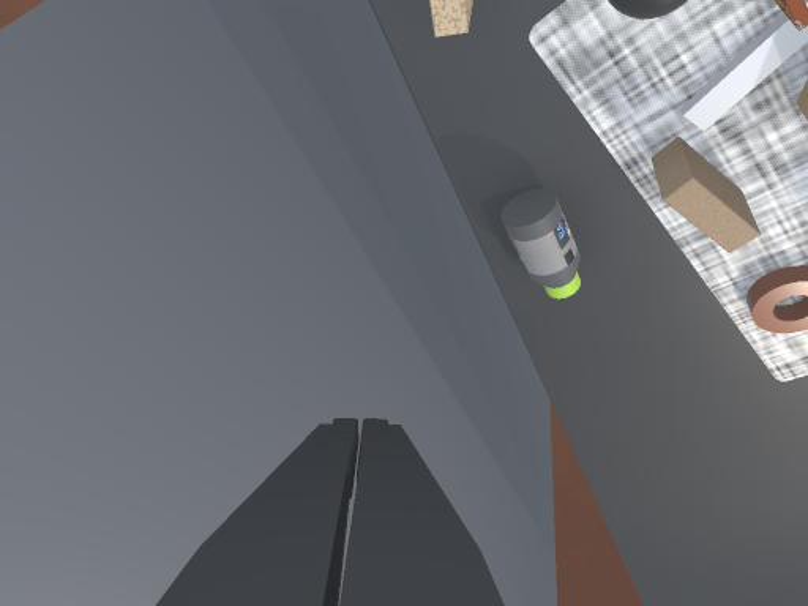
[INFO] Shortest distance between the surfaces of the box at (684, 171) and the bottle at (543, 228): 2.8 inches
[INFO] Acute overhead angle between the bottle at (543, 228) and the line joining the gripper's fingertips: 62°
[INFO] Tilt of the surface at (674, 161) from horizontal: 90°
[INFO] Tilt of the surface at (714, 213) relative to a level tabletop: 0°
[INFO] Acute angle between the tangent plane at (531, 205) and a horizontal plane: 90°
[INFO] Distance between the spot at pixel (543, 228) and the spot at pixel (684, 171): 4.0 inches
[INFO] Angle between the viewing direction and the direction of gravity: 47°
